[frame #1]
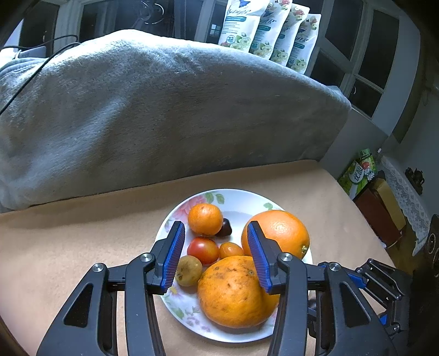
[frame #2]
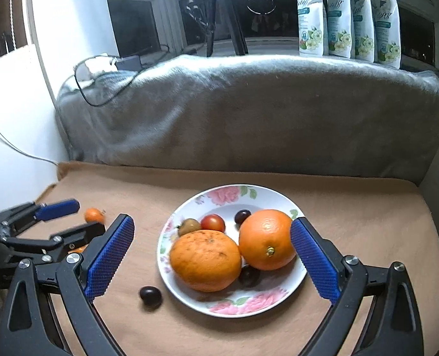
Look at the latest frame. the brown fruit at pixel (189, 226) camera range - 22.6cm
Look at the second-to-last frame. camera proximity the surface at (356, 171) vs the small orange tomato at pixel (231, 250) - the small orange tomato at pixel (231, 250)
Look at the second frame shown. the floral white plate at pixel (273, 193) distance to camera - 25.9cm
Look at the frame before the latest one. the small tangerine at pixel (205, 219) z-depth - 16.3cm
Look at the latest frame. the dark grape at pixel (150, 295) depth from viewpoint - 18.0cm
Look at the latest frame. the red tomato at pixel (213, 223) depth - 23.8cm
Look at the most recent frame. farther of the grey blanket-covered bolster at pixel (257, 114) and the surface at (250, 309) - the grey blanket-covered bolster at pixel (257, 114)
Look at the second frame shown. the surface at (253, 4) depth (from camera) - 107.8cm
